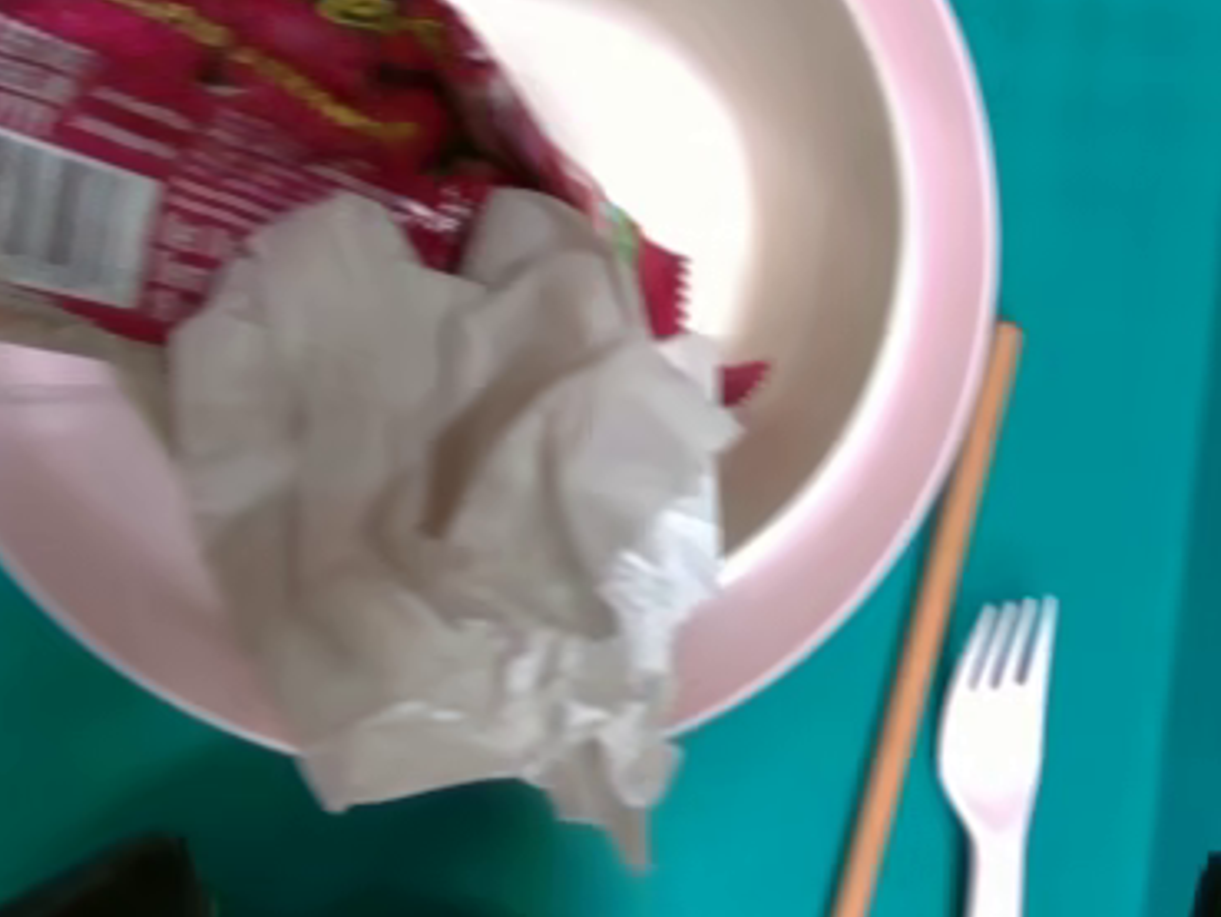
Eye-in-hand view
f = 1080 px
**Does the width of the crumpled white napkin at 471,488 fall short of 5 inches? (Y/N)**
Y

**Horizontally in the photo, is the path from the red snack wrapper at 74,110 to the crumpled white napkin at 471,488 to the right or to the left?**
Right

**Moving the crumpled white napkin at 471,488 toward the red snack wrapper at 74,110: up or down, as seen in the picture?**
Up

